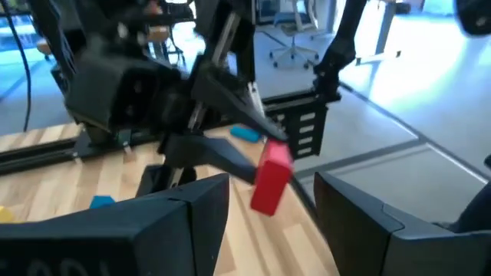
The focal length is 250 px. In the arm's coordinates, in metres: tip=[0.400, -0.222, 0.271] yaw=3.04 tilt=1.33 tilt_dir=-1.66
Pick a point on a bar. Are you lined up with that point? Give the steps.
Bar: pixel (270, 180)
Where the gripper would land if lowered straight down: below the picture
Error right in the picture ≈ 0.001 m
Error up in the picture ≈ 0.013 m
Picture right, in the arm's axes = (cos(yaw), sin(yaw)) = (cos(3.04), sin(3.04)) = (-0.995, 0.101)
Picture up, in the arm's axes = (-sin(yaw), cos(yaw)) = (-0.101, -0.995)
Move = error right × picture right + error up × picture up = 0.001 × (-0.995, 0.101) + 0.013 × (-0.101, -0.995) = (-0.002, -0.013) m
Goal = tip + move = (0.400, -0.222) + (-0.002, -0.013) = (0.398, -0.235) m
Distance to move = √((-0.002)² + (-0.013)²) = 0.013 m
Lined up (within 0.02 m)? 0.013 < 0.02, so yes
